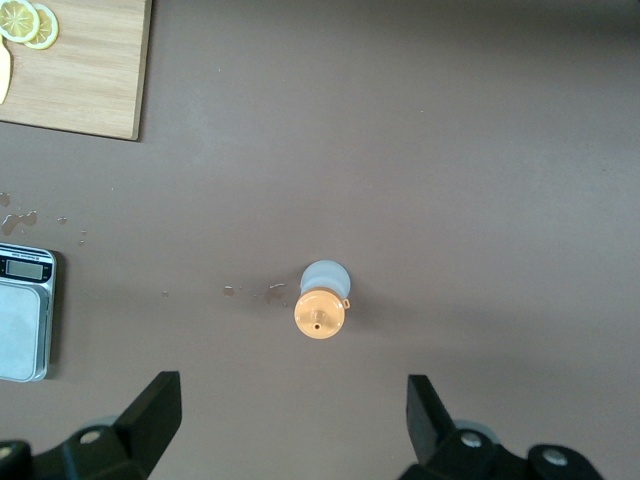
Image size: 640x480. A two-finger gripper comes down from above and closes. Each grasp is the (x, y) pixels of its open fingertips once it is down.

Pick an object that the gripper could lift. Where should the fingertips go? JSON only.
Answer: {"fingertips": [[286, 308], [348, 311]]}

